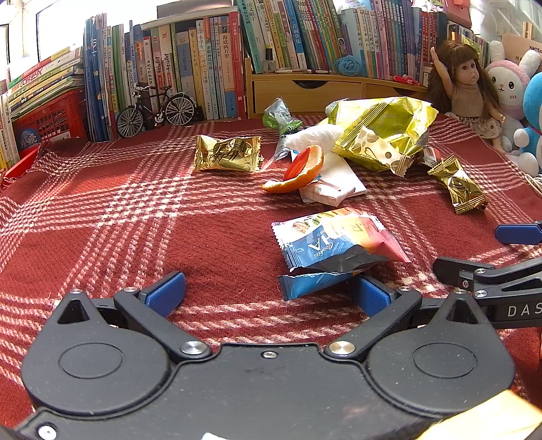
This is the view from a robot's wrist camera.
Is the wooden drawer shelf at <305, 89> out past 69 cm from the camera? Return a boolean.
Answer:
false
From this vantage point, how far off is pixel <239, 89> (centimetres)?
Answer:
46.1 cm
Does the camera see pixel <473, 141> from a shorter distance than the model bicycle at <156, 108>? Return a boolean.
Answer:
true
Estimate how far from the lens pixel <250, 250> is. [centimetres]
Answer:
17.3 cm
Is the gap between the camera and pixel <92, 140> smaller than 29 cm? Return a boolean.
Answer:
false
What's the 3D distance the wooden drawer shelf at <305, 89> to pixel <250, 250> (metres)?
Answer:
0.409 m
